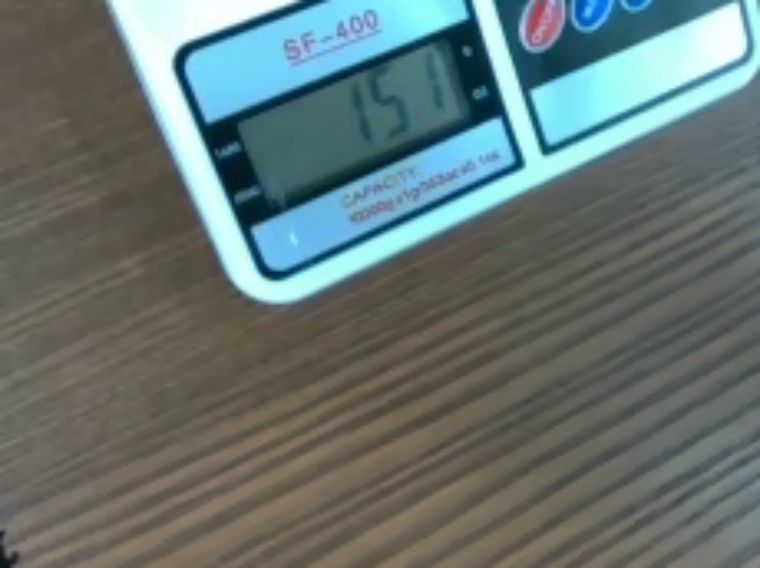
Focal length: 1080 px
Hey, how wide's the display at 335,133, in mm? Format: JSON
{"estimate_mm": 22}
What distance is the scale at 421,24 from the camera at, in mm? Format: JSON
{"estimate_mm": 243}
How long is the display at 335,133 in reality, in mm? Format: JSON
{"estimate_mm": 50}
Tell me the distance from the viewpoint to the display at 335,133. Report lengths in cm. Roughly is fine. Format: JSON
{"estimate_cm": 24}
